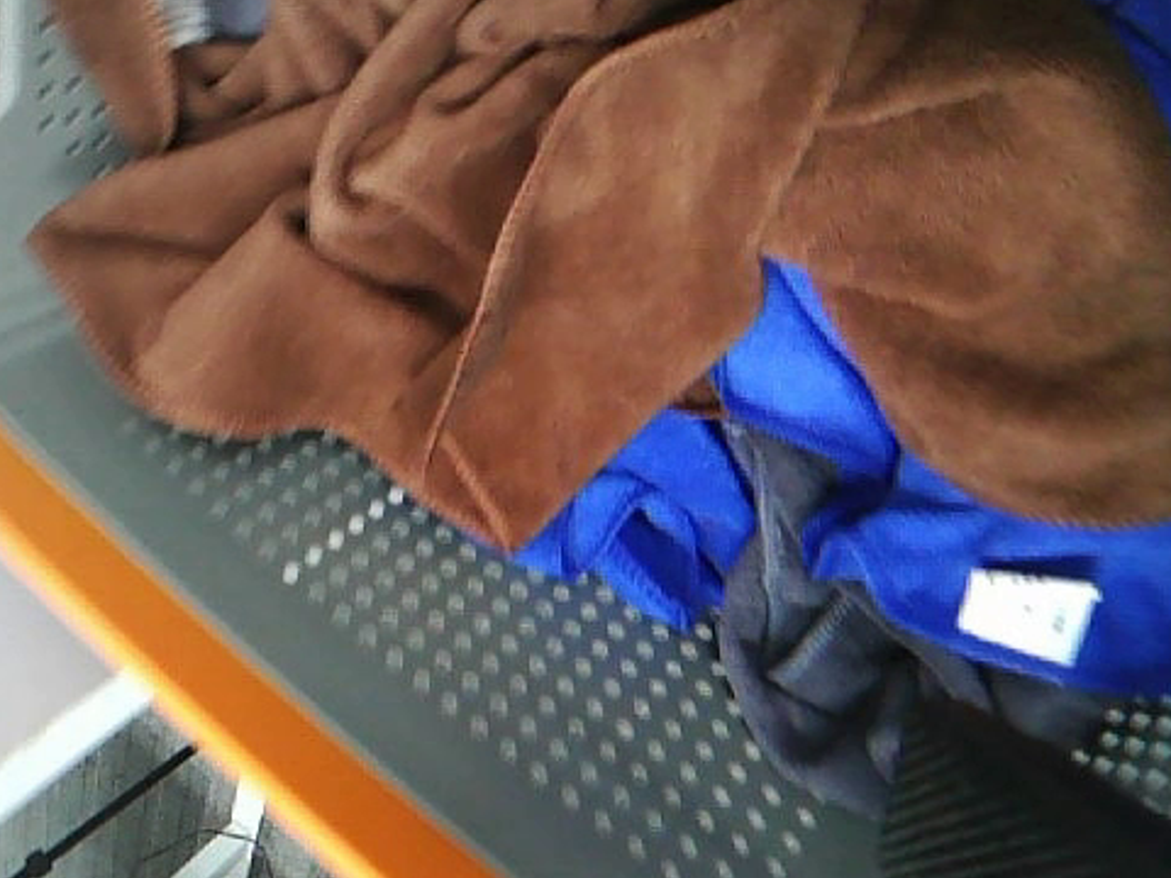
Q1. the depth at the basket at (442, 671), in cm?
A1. 35.1 centimeters from the camera.

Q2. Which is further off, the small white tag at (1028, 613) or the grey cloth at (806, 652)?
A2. The grey cloth is farther.

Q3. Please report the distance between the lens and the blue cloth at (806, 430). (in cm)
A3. About 32.5 centimeters from the camera.

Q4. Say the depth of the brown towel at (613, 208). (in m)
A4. Maybe 0.295 meters.

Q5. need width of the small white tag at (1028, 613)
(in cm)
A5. About 1.9 centimeters.

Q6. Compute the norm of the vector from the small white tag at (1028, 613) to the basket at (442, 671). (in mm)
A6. Around 153 millimeters.

